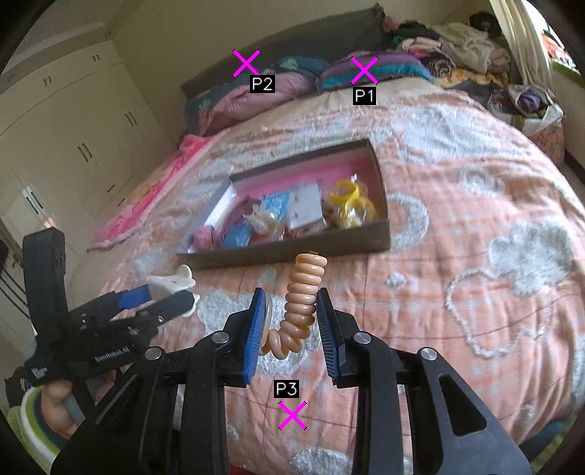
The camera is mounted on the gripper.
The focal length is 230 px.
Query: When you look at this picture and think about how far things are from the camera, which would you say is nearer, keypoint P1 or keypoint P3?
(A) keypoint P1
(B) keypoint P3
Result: B
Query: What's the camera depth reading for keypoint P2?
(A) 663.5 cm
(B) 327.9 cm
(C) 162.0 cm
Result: C
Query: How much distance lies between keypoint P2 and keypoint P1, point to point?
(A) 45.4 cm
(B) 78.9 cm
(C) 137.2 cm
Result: C
